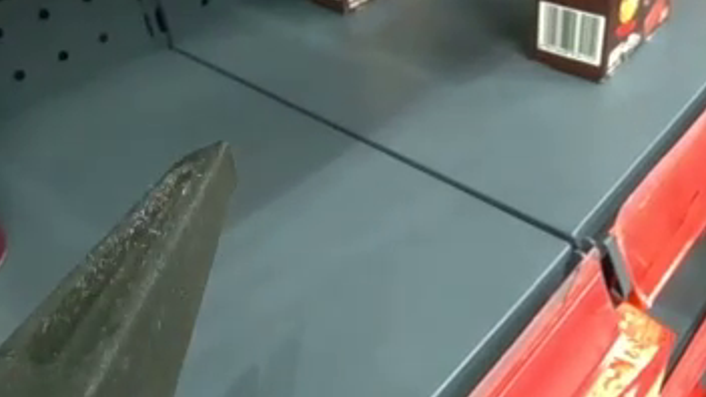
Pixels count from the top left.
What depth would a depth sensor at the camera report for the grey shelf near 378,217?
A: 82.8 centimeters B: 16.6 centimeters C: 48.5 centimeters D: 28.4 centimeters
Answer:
D
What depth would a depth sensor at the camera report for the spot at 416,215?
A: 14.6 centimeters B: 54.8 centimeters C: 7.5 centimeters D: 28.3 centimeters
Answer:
D
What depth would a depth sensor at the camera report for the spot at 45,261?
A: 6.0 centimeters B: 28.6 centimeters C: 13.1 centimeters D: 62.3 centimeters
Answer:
B
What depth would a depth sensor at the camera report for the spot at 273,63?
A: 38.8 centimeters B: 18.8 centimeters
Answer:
A
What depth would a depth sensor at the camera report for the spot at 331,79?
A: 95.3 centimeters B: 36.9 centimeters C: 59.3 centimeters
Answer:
B
